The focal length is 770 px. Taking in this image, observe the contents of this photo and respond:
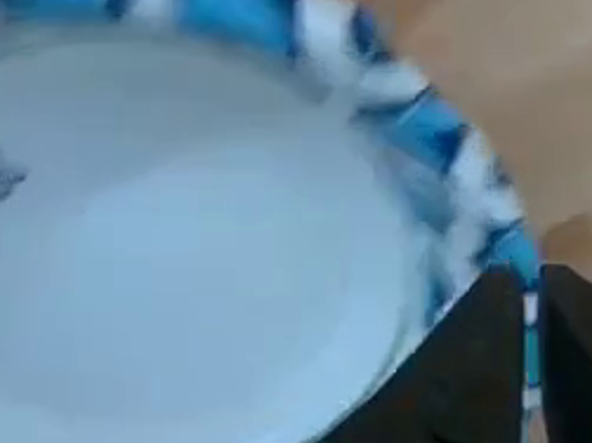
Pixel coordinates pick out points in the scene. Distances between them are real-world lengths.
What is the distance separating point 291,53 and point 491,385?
7.4 centimetres

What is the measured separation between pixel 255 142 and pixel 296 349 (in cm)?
5.6

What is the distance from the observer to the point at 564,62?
0.600ft

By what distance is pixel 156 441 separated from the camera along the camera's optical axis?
21.2 cm

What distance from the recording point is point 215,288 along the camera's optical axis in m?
0.197

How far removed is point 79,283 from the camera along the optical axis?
198 mm

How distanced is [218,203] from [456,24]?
0.070 metres

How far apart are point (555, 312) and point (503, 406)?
0.024 meters

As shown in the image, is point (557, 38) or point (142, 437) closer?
point (557, 38)

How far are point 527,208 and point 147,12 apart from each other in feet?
0.410

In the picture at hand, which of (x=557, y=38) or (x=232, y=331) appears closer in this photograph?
(x=557, y=38)

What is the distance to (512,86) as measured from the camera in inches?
7.32

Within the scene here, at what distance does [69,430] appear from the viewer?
211 mm

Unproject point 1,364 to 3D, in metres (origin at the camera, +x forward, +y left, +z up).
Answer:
(0.205, 0.069, -0.034)

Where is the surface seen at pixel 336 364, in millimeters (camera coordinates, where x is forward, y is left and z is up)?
(197, -11, -36)

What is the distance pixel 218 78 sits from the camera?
0.167 metres

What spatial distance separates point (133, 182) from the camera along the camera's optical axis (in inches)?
7.23

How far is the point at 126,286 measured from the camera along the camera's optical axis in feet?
0.651

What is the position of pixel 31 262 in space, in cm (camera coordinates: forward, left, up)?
(19.5, 5.9, -0.9)

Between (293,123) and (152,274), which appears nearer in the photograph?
(293,123)

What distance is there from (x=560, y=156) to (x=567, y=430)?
0.430 ft
